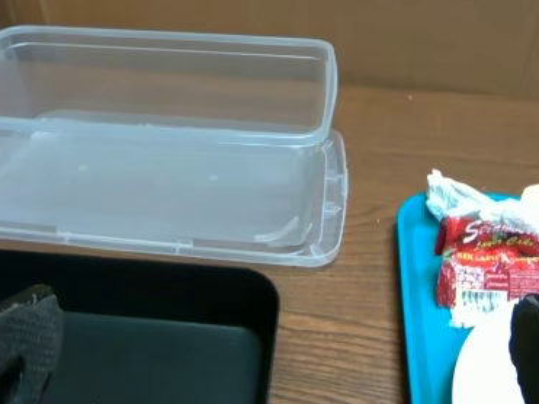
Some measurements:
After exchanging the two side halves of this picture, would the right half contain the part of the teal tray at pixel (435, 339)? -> no
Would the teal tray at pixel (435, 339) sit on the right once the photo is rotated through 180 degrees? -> no
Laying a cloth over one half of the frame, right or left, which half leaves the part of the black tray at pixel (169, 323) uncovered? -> right
